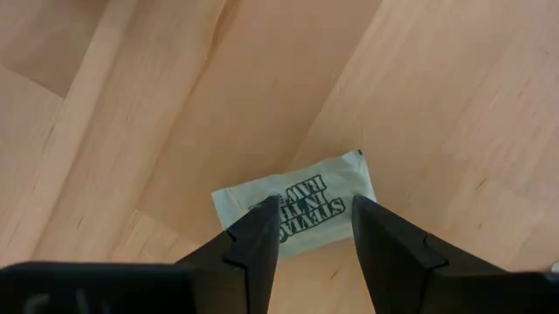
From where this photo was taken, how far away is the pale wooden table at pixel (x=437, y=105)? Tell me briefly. Somewhere near 0.110 meters.
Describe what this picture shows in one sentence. A dark two-fingered gripper is positioned over a small white packet with dark lettering, which lies on a light wooden surface.
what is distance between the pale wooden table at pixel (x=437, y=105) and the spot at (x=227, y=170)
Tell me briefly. It comes to 0.088 meters.
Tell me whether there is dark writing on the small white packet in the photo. Yes, the white packet has dark lettering printed on it.
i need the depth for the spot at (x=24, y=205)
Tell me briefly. It's roughly 0.125 meters from the lens.
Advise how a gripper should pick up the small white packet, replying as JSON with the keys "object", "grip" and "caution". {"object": "small white packet", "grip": "close the fingers gently across its narrower side", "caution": "avoid squeezing hard, as it may tear or spill"}
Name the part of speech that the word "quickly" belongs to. An adverb
